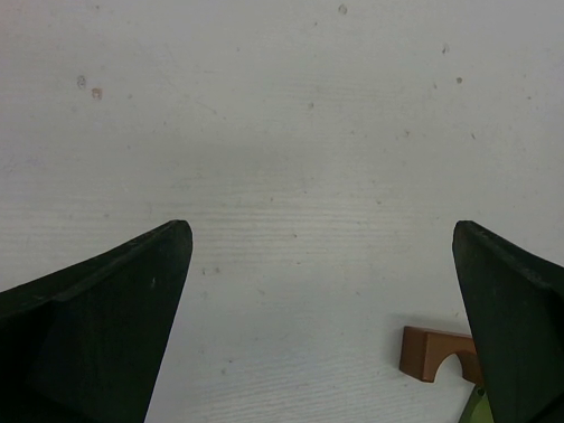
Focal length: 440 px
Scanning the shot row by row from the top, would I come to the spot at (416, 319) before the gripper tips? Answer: No.
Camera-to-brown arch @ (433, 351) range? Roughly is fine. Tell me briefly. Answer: 27 centimeters.
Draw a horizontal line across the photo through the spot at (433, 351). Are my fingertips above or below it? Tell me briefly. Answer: In the photo, the fingertips are above the spot at (433, 351).
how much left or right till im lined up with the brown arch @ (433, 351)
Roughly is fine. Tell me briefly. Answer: Roughly 7 centimeters right.
